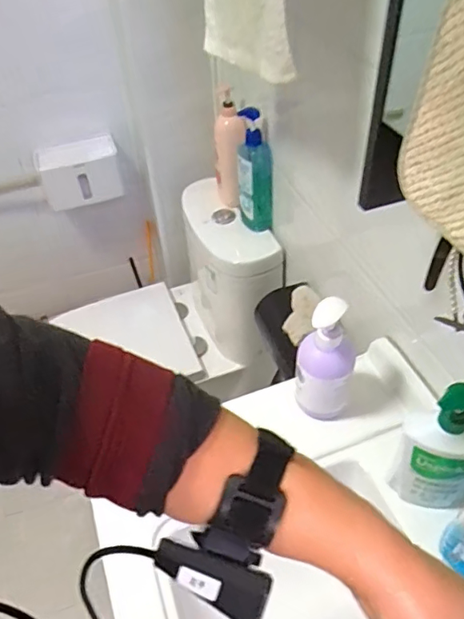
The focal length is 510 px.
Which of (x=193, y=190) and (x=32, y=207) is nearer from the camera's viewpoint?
(x=193, y=190)

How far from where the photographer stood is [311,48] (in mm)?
952

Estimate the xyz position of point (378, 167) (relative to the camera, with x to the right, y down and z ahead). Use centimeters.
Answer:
(14.5, -14.0, 50.0)

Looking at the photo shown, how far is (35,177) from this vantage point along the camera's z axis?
4.277ft

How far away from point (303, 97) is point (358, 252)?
0.369 metres

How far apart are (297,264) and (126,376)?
95.9 centimetres

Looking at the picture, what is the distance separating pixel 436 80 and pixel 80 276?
4.689 feet

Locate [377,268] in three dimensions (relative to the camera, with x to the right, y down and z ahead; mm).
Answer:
(340, -97, 1189)

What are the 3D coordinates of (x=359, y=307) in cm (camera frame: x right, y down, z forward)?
(23.8, -0.4, 94.9)

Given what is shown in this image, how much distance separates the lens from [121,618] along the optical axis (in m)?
0.625

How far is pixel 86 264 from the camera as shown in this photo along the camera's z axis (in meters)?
1.606

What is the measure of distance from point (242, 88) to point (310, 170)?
0.754ft

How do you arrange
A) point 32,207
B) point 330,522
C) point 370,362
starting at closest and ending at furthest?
1. point 330,522
2. point 370,362
3. point 32,207

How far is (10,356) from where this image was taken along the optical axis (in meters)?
0.256

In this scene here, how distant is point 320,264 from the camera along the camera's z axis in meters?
1.206

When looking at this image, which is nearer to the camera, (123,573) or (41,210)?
(123,573)

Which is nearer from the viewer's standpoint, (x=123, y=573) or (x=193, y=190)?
(x=123, y=573)

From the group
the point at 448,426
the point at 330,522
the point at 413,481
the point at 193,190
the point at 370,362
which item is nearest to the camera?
the point at 330,522

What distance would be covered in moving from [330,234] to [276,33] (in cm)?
64.7

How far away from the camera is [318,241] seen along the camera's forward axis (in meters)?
1.188

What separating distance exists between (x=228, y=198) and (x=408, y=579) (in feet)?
3.427

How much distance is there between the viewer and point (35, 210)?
140.2cm

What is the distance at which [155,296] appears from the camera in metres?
1.385
